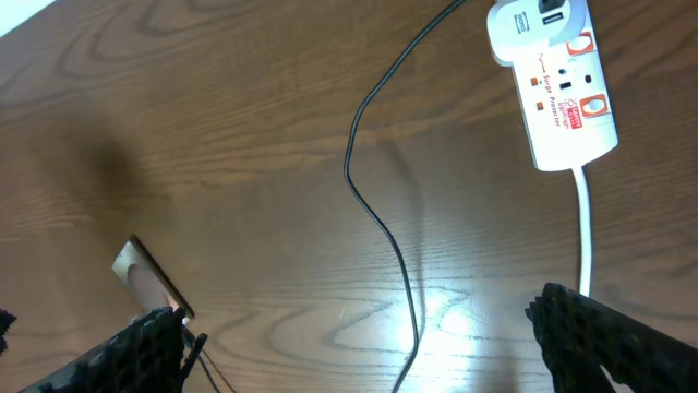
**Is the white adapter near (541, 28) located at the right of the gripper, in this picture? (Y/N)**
Y

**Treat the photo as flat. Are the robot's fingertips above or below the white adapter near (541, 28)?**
The robot's fingertips appear below the white adapter near (541, 28) in the photo.

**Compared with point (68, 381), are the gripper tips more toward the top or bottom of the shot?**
The gripper tips are closer to the top edge than point (68, 381).

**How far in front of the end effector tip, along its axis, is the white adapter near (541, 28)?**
Approximately 23.4 centimeters.

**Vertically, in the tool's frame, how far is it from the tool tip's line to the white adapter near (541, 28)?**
Roughly 7.5 centimeters up.

